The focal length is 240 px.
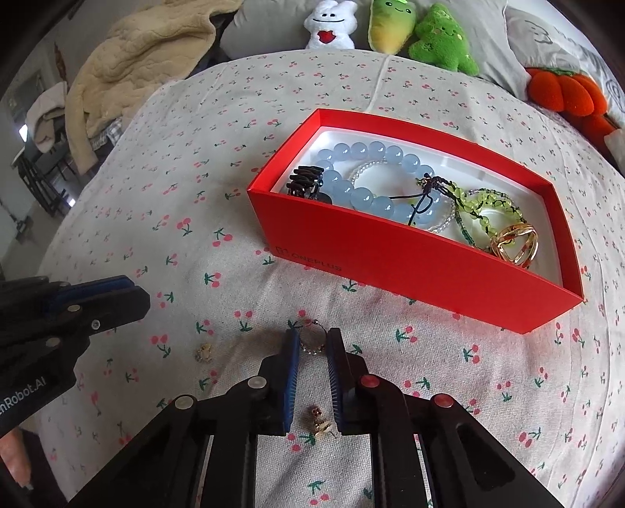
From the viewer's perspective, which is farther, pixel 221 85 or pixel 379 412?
pixel 221 85

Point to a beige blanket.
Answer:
(136, 66)

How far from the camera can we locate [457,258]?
84 millimetres

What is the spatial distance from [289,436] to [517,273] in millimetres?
126

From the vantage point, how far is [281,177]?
117mm

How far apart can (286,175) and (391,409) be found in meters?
0.116

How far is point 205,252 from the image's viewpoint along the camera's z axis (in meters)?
0.145

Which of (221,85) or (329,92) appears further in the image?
(221,85)

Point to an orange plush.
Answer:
(563, 90)

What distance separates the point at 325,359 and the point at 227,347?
0.171ft

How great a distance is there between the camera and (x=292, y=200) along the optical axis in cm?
9.6

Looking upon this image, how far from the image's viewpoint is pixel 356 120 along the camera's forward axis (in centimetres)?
13.4

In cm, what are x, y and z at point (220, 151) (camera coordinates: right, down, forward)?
(-9.4, -12.5, 20.8)

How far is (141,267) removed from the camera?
0.146m

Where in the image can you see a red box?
[390, 257]

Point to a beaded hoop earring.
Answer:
(312, 344)

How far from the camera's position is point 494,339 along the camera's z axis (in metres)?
0.106

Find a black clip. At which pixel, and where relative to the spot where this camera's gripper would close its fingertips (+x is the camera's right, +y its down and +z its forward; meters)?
(305, 180), offset (-0.005, -0.080, -0.023)

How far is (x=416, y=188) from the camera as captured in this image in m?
0.112

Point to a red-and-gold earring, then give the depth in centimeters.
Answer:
[320, 423], 10.0 centimeters

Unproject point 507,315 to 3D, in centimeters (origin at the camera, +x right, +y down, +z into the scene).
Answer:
(10.4, 2.2, 9.7)

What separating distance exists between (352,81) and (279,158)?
25.2cm

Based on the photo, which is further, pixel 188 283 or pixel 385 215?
pixel 188 283
